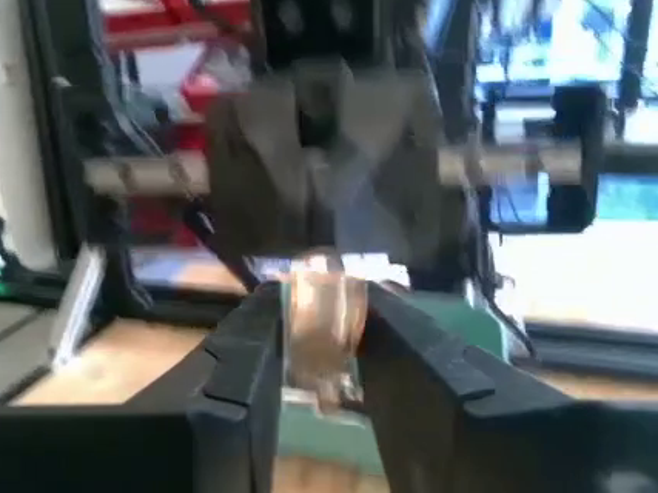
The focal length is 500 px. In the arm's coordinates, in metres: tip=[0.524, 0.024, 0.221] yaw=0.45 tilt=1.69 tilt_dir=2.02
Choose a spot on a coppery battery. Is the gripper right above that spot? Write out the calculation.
Coppery battery: pixel (322, 321)
Spot straight below the gripper: below the image
Error right in the image ≈ -0.002 m
Error up in the image ≈ -0.015 m (as if seen from straight overhead; perspective puts the point's pixel above the landing spot)
Image right, in the arm's axes = (cos(yaw), sin(yaw)) = (cos(0.45), sin(0.45)) = (0.900, 0.435)
Image up, in the arm's axes = (-sin(yaw), cos(yaw)) = (-0.435, 0.900)
Move = error right × image right + error up × image up = -0.002 × (0.900, 0.435) + (-0.015) × (-0.435, 0.900) = (0.005, -0.014) m
Goal = tip + move = (0.524, 0.024) + (0.005, -0.014) = (0.529, 0.010) m
Length of the move = √(0.005² + (-0.014)²) = 0.015 m
Lined up (within 0.02 m)? 0.015 < 0.02, so yes
